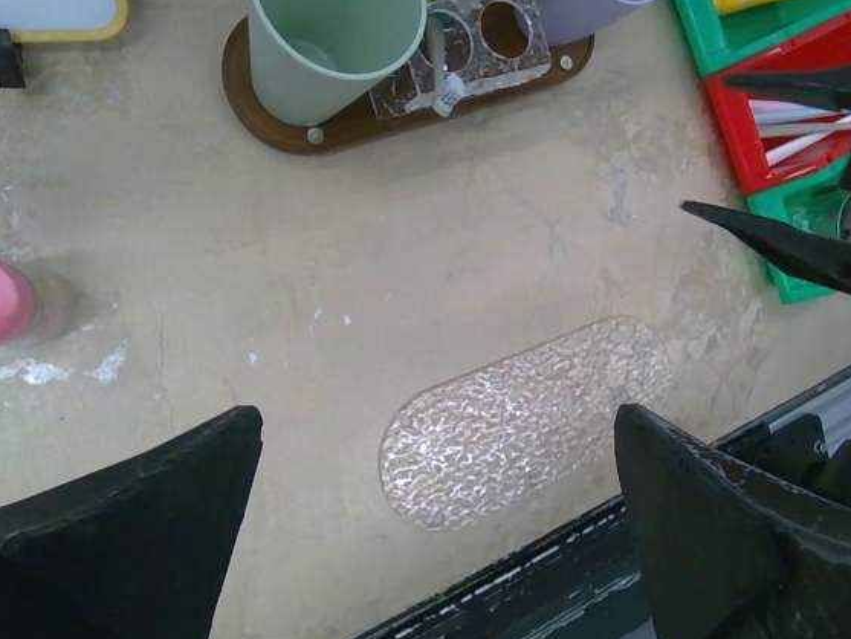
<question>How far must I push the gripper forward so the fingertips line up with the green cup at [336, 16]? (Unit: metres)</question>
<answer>about 0.302 metres</answer>
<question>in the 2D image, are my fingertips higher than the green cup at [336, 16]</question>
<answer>no</answer>
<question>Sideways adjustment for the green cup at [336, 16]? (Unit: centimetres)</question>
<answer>left by 7.1 centimetres</answer>
